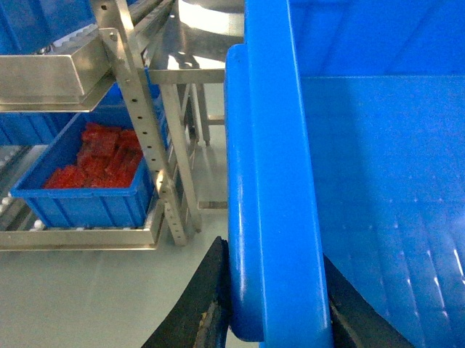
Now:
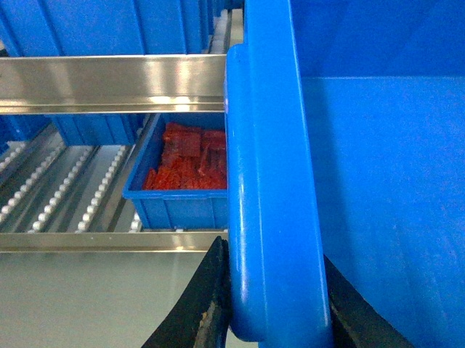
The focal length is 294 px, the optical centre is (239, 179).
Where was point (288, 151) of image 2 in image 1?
moved
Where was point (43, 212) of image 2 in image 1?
out of view
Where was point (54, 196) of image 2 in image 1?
out of view
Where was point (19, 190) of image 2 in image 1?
out of view
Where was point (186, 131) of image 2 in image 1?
[105, 130]
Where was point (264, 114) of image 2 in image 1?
moved
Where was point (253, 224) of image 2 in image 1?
moved
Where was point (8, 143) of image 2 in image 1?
out of view
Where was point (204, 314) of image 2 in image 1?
on the gripper
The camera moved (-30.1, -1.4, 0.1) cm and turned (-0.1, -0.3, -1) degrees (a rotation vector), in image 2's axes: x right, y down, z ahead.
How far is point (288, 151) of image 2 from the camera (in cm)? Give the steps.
Match in image 1: it moved, so can't triangulate
Depth ~ 7.7 cm
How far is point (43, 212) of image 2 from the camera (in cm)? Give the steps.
Match in image 1: out of view, so can't triangulate
Depth ~ 102.4 cm
